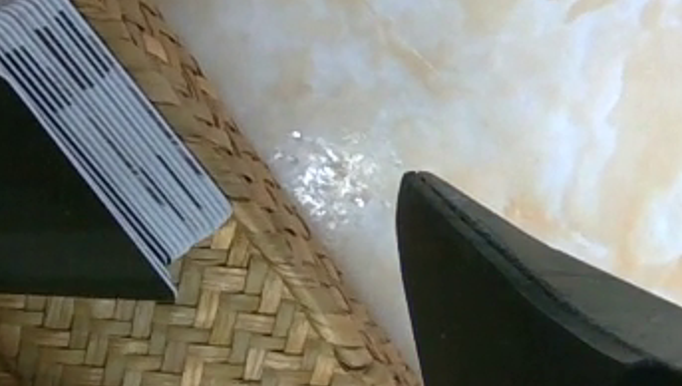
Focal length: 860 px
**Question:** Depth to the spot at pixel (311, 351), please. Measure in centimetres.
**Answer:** Looks like 24.3cm.

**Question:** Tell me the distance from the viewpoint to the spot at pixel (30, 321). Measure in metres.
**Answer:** Somewhere near 0.215m.

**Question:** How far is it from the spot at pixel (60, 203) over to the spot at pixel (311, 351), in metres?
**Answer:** I get 0.112m.

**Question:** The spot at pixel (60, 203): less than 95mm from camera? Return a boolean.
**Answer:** False

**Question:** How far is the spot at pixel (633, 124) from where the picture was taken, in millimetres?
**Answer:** Close to 242mm.

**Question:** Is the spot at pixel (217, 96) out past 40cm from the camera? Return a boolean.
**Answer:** False

